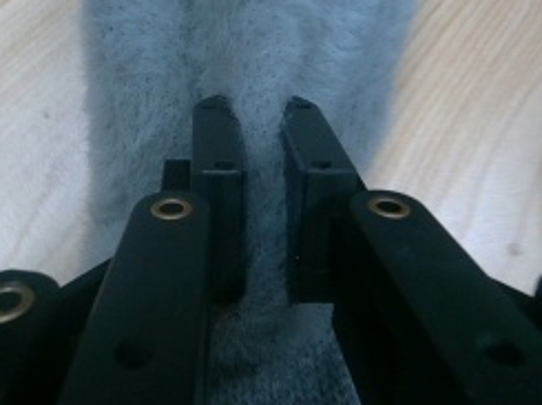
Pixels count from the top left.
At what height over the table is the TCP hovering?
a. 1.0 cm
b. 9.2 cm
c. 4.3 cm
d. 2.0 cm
c. 4.3 cm

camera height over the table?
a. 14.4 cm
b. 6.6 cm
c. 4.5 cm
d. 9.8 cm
a. 14.4 cm

